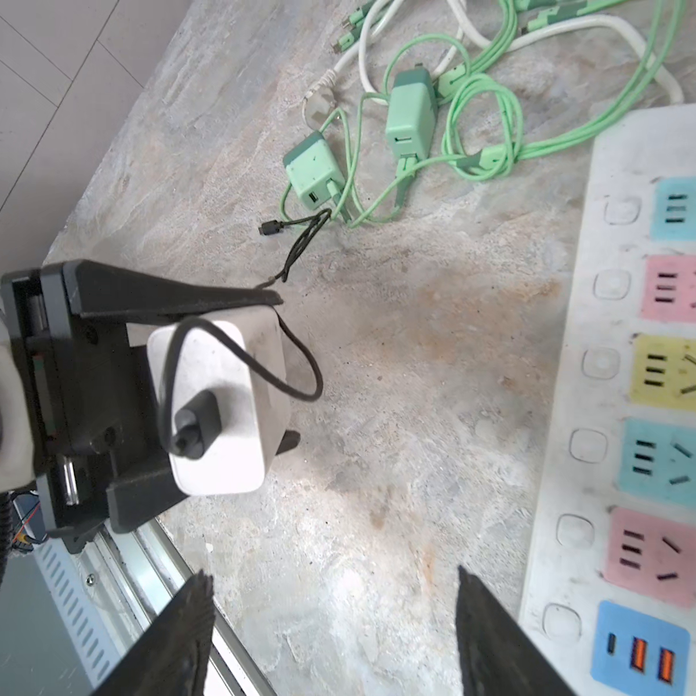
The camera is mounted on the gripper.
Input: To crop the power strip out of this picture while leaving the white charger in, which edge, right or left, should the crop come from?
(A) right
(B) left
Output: A
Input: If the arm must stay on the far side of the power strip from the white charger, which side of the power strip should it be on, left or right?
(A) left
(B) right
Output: B
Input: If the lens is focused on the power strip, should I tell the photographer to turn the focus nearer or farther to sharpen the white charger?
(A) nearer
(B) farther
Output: A
